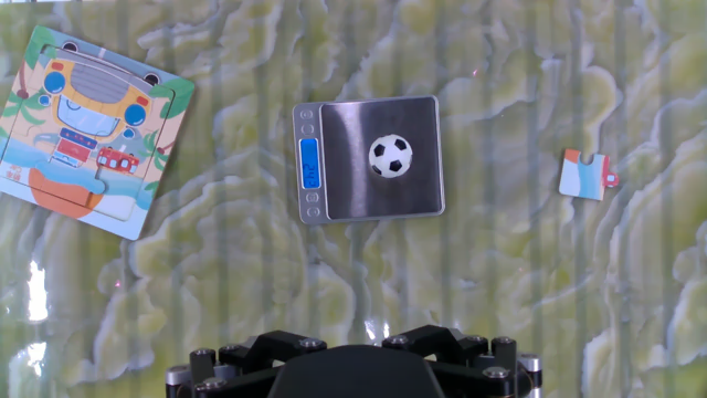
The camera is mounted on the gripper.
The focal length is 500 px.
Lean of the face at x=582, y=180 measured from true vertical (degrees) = 90 deg
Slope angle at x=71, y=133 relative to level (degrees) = 0 deg
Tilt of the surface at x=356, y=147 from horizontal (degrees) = 1 deg
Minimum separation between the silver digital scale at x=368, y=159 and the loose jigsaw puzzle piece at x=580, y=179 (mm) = 108 mm
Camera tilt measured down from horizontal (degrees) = 89 deg
